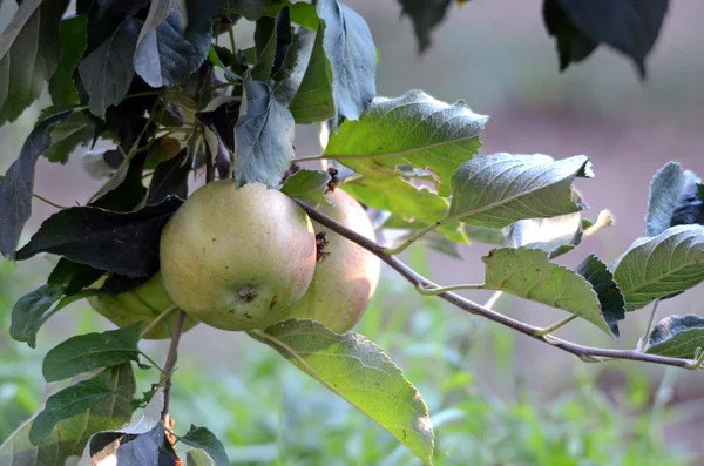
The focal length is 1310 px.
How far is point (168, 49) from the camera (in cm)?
57.0
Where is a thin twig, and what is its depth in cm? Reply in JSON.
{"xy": [171, 364], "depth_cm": 62.1}
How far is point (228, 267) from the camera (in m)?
0.584
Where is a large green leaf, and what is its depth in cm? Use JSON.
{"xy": [408, 137], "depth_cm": 64.0}
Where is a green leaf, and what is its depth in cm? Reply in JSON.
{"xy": [105, 237], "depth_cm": 60.0}
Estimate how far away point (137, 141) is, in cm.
63.9
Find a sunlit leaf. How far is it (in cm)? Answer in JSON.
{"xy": [515, 188], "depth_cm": 59.4}
